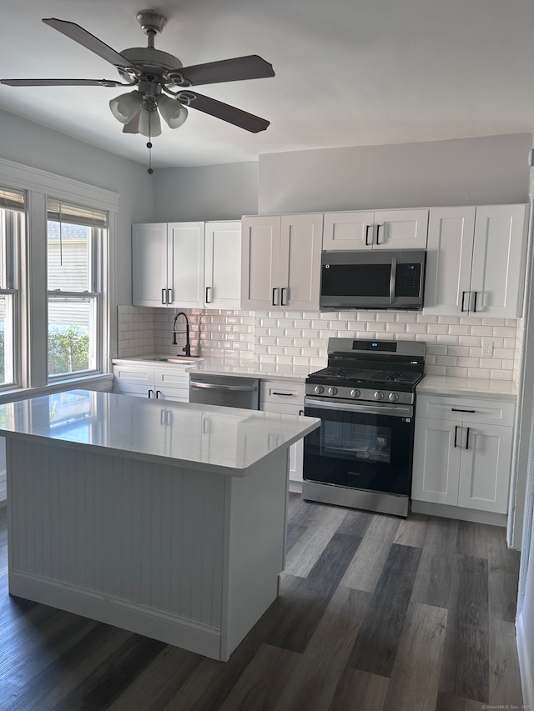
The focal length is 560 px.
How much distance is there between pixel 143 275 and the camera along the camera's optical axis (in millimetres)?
5223

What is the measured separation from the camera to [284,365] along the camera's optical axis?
486cm

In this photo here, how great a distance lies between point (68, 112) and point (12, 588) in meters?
2.99

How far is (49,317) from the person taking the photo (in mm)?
4418

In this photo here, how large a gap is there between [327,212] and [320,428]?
1.65m

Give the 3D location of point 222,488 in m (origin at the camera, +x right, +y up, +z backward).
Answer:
(-0.18, -0.52, -2.19)

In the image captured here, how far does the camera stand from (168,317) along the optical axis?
5.55 metres

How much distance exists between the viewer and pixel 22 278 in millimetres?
4078

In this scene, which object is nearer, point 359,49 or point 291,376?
point 359,49

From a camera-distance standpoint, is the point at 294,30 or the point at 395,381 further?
the point at 395,381

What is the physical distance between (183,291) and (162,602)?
3151 mm

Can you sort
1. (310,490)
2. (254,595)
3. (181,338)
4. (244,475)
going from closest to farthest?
(244,475), (254,595), (310,490), (181,338)

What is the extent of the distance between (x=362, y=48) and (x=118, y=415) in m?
2.12

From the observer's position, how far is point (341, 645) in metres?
2.41

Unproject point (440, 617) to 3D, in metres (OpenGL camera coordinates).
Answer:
(0.83, -1.25, -2.66)

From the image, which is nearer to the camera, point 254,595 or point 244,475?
point 244,475

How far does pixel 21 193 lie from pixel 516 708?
413 centimetres

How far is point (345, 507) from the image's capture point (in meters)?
4.06

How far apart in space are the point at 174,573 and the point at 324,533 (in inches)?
58.7

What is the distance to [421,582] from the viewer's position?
9.81 feet

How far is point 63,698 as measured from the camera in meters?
2.04

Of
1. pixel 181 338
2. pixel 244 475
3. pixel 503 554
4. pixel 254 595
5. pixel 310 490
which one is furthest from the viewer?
pixel 181 338

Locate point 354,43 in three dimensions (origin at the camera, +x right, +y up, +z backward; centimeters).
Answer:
(41, 148, -263)
